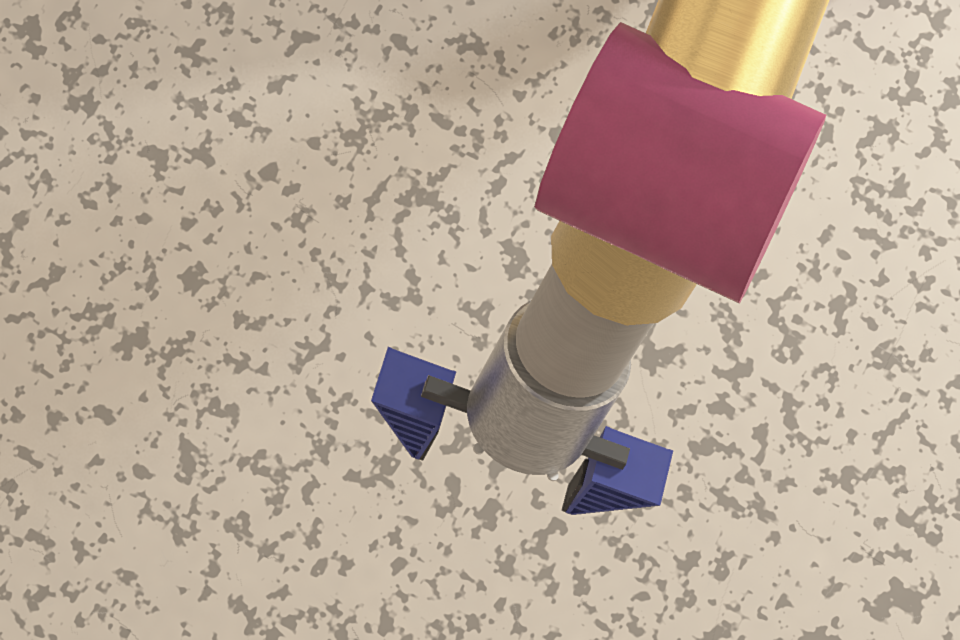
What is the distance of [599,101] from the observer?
1.068 m

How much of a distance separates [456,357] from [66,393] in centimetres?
22.7

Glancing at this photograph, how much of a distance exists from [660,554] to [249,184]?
32.6 centimetres

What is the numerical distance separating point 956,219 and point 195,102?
0.456m

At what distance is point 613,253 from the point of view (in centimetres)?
111.1

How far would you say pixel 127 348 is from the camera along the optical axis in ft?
5.606

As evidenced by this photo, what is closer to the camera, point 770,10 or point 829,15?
point 770,10

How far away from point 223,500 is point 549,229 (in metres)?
0.249

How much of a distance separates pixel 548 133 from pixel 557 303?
585 millimetres

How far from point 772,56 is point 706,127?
42 mm

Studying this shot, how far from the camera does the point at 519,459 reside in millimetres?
1244

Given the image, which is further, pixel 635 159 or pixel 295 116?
pixel 295 116

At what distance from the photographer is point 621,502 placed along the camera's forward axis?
1.283 metres

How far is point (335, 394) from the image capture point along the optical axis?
1703 mm

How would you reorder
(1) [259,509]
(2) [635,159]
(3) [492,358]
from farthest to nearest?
(1) [259,509], (3) [492,358], (2) [635,159]

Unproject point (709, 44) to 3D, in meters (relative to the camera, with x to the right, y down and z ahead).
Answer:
(0.084, -0.101, 1.079)

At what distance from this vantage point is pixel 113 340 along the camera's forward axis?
1710mm

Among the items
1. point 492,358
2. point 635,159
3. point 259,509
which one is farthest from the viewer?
point 259,509

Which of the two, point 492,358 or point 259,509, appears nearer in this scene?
point 492,358

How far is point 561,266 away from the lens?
1.143m

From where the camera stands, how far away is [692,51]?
1.080m

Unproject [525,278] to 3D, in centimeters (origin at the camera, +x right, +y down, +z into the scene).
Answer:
(2.7, -2.4, 172.0)

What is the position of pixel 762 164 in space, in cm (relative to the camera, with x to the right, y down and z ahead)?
(10.2, -5.6, 106.2)
